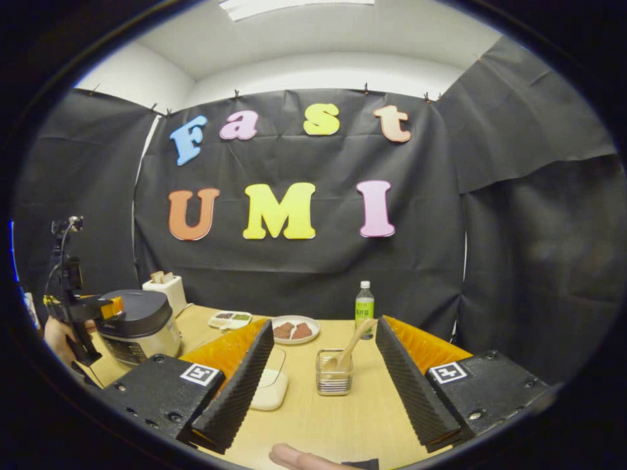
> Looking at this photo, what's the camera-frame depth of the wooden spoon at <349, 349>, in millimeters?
397 millimeters
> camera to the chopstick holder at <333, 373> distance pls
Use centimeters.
34.8 centimeters
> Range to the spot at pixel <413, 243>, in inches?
38.0 inches
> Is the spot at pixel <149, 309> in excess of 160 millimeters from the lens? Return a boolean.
True
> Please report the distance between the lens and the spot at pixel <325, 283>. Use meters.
1.010 meters
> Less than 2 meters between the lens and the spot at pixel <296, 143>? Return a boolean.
True
